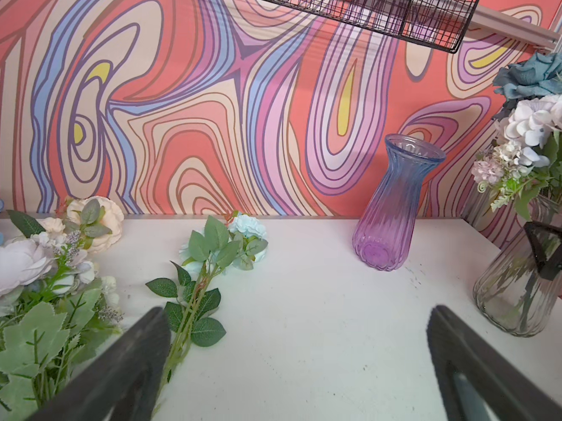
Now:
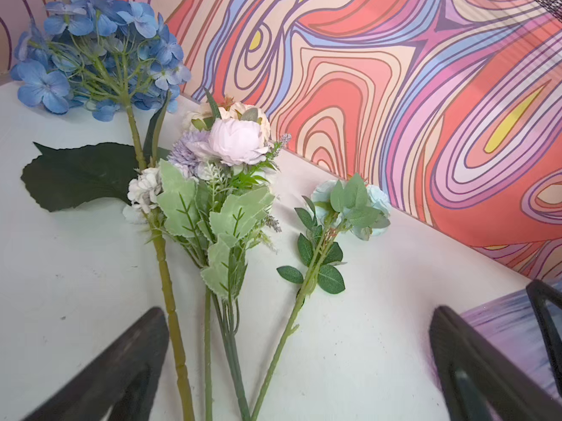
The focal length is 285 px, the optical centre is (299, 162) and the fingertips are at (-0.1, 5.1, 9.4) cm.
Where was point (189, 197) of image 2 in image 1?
out of view
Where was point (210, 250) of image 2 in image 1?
[2, 394]
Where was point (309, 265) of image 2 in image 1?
[177, 330]
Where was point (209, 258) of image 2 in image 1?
[4, 404]
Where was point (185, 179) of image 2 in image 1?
out of view
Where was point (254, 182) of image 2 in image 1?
[54, 293]
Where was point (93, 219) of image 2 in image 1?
out of view
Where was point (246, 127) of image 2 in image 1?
[9, 251]
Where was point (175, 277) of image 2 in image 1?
out of view
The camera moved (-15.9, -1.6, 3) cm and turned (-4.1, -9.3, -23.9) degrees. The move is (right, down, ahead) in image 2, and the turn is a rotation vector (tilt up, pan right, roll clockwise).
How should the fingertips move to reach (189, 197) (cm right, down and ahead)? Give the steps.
Match in image 1: out of view, so can't triangulate
Depth ≈ 24.4 cm
Right of the camera ≈ -9.4 cm
Down from the camera ≈ 2.8 cm
From the fingertips = (right, down, depth) - fingertips = (-9.4, 2.8, 24.4) - (-0.1, 5.1, 9.4) = (-9.3, -2.3, 15.0) cm
Is that point where the fingertips would close? no
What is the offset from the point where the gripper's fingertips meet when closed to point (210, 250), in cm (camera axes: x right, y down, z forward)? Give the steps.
Match in image 1: (2, 394)
Lens distortion: small
With the camera's turn undone = (2, 394) rotated by (4.1, 9.3, 23.9) degrees = (43, 228)
Disparity in x = 43 - 210 = -167 px
Pixels from centre = 43 - 299 = -256 px
Depth = (focal length · move right - pixels from centre · move ahead) / disparity = (285 · (-15.9) - (-256) · 3) / (-167) = (-4531.5 - (-768)) / (-167) = -3763.5 / (-167) = 22.5 cm
Right of the camera ≈ -7.0 cm
Down from the camera ≈ 6.5 cm
From the fingertips = (right, down, depth) - fingertips = (-7.0, 6.5, 22.5) - (-0.1, 5.1, 9.4) = (-6.9, 1.4, 13.1) cm
Is that point where the fingertips would close? no
